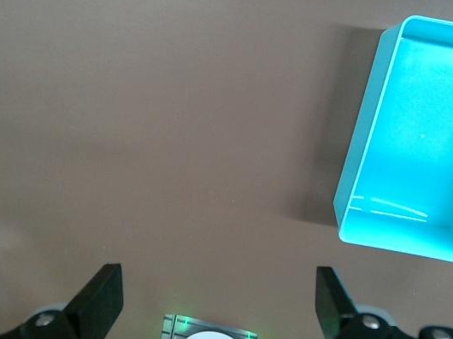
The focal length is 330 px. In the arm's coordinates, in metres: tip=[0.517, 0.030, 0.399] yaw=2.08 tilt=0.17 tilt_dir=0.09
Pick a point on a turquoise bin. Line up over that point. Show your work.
Turquoise bin: at (361, 161)
Spot straight below the gripper: (252, 123)
Offset right in the picture ~ 0.156 m
Offset up in the picture ~ -0.036 m
Picture right, in the arm's axes = (cos(yaw), sin(yaw)) = (cos(2.08), sin(2.08)) = (-0.487, 0.873)
Picture up, in the arm's axes = (-sin(yaw), cos(yaw)) = (-0.873, -0.487)
Move = offset right * picture right + offset up * picture up = 0.156 * (-0.487, 0.873) + (-0.036) * (-0.873, -0.487) = (-0.045, 0.154) m
Target = tip + move = (0.517, 0.030) + (-0.045, 0.154) = (0.472, 0.184) m
Distance to move = sqrt((-0.045)**2 + 0.154**2) = 0.160 m
Lined up to begin with (within 0.02 m)? 0.160 >= 0.02, so no
